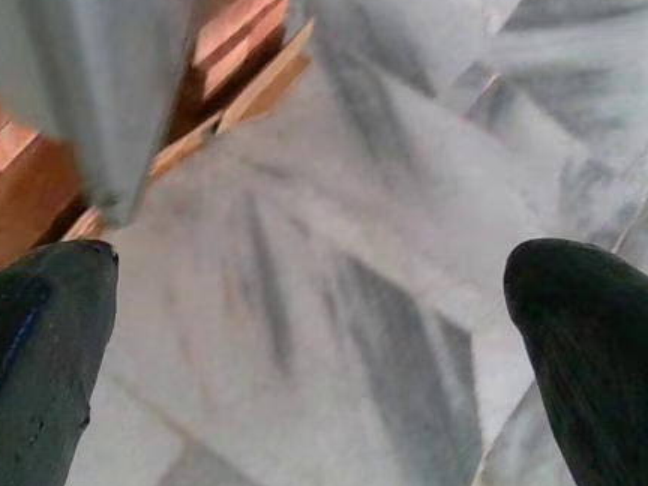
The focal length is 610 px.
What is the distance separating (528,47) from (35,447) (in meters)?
1.168

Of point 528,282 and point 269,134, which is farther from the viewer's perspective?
point 269,134

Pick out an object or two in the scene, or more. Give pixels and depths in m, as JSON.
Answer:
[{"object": "marble floor", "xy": [386, 245], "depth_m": 0.882}]

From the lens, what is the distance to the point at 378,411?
30.99 inches

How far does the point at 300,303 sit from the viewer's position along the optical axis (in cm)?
81.8

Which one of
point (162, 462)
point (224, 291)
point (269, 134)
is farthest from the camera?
point (269, 134)

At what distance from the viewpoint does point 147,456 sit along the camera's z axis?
2.278 ft

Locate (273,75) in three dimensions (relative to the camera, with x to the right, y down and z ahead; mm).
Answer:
(-75, -248, 891)

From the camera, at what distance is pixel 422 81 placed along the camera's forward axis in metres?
1.012

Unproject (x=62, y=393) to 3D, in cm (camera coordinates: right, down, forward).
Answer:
(-3.2, 1.9, 7.2)

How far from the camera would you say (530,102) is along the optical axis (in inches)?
41.30

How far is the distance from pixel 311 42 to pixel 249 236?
0.364 meters

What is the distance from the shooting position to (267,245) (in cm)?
83.9

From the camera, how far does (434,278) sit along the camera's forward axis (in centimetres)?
88.0

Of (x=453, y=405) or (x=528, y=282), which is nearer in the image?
(x=528, y=282)

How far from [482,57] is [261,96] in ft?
1.361

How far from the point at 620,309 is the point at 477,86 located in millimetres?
1019

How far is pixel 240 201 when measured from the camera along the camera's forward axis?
2.799 ft
